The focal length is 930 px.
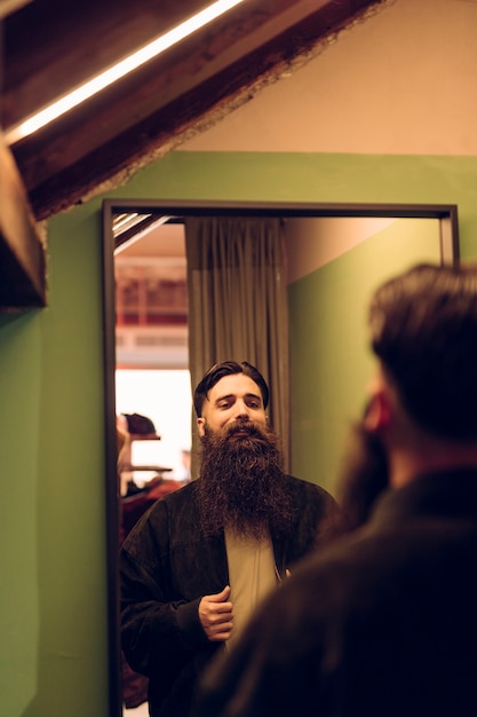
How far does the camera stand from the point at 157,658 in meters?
2.02

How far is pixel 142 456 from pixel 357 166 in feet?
2.86

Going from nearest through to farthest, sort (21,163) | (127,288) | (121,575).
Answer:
1. (21,163)
2. (121,575)
3. (127,288)

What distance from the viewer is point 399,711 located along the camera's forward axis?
2.68ft

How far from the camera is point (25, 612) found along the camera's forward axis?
2.04 meters

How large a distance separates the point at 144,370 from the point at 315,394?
42cm

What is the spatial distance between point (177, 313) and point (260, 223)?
29 centimetres

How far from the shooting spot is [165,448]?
210cm

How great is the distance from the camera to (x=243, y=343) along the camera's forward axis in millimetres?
2139

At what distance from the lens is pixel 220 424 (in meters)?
2.13

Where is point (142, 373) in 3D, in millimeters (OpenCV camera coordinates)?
(-210, 34, 2043)

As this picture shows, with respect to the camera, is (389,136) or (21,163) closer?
(21,163)

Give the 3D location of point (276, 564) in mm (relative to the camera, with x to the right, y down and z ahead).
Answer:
(84, 455, 2070)

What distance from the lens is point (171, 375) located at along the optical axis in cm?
215

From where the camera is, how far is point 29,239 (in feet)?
6.03

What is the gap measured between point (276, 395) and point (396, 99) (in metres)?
0.81

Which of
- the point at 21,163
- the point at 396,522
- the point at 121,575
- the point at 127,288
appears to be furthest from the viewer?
the point at 127,288

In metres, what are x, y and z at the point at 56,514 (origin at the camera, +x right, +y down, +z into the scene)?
(-0.40, 0.35, 2.07)

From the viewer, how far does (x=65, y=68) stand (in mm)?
1428

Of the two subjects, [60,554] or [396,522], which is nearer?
[396,522]

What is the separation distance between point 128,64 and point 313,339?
871mm

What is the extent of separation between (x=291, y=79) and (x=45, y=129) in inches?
33.5
